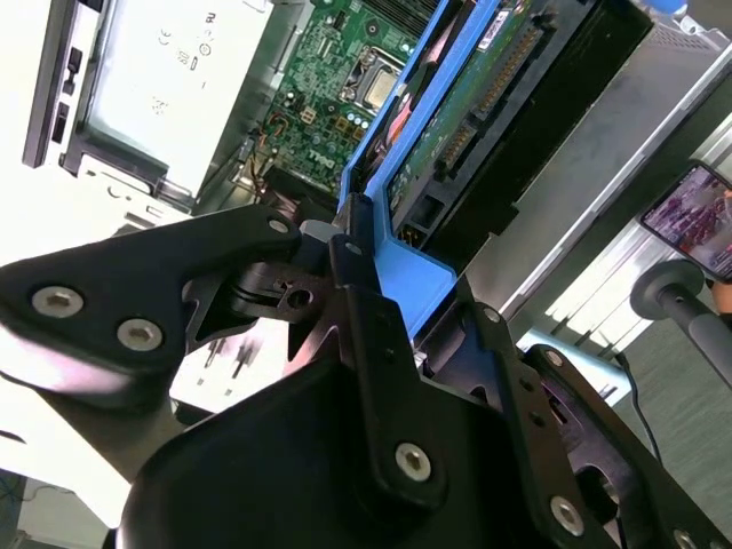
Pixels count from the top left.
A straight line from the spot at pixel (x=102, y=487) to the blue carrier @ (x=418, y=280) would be 9 cm long.
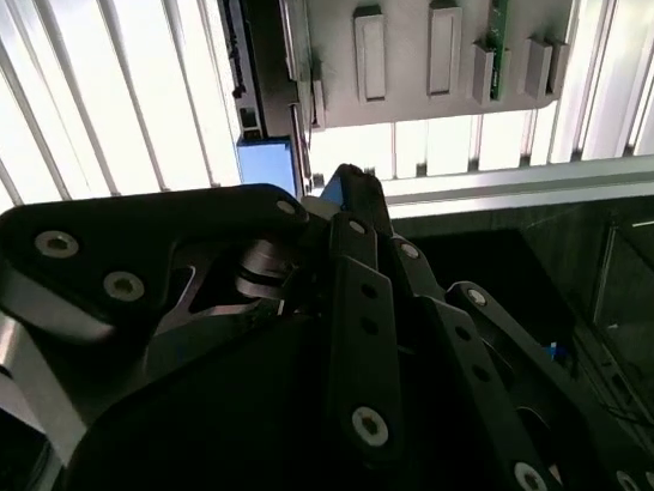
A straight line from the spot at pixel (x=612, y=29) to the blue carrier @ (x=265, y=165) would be 27 cm long.
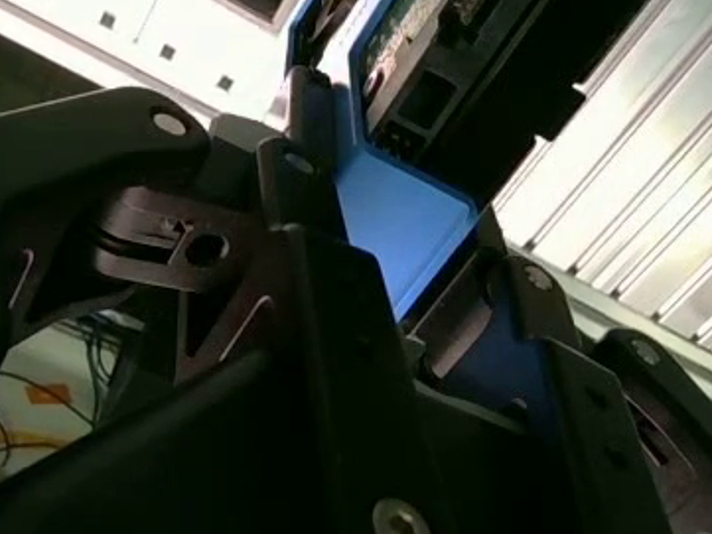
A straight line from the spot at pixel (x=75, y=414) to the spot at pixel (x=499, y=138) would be 158 cm long.
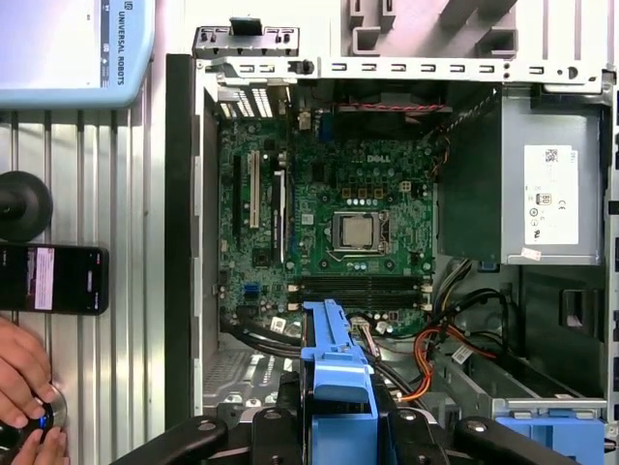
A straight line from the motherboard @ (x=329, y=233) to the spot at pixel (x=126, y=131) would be 27 cm long.
